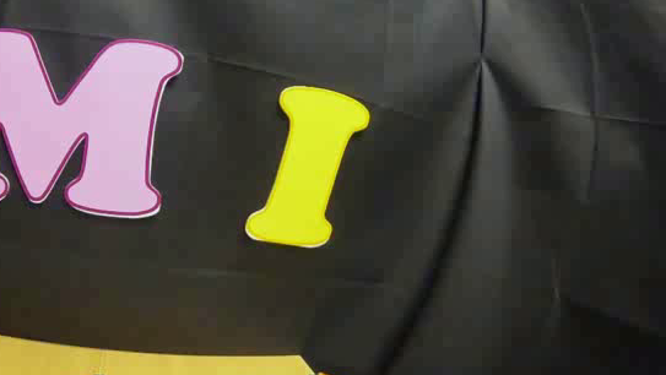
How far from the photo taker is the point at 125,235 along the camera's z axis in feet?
1.826

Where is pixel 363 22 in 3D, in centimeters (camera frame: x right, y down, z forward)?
(8.1, -35.1, 69.4)

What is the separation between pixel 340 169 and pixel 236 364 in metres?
0.455

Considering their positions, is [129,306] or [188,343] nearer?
[129,306]

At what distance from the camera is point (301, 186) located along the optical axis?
0.689 metres

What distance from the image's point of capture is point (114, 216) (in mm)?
540

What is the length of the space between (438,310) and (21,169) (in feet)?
2.719

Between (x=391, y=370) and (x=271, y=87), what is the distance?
720mm

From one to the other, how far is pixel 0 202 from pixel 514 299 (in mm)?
930

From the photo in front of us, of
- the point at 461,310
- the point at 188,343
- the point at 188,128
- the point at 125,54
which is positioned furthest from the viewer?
the point at 461,310

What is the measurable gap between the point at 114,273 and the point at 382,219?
1.718ft

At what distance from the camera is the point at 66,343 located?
54.8 centimetres

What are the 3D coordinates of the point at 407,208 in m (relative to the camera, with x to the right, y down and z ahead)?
(0.162, 0.049, 0.827)

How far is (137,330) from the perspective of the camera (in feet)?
1.989

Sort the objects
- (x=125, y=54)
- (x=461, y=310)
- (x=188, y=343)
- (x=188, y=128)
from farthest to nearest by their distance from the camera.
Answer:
(x=461, y=310) → (x=188, y=343) → (x=188, y=128) → (x=125, y=54)

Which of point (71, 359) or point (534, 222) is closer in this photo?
point (71, 359)

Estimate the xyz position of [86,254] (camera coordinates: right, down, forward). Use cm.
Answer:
(-39.0, 12.3, 52.9)

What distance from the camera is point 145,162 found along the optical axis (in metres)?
0.548

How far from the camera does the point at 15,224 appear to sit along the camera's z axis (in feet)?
1.496

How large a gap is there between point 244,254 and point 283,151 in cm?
21.6

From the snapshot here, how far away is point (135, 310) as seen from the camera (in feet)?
1.955

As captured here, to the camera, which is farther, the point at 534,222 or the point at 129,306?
the point at 534,222

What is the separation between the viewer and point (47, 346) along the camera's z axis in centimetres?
51.0
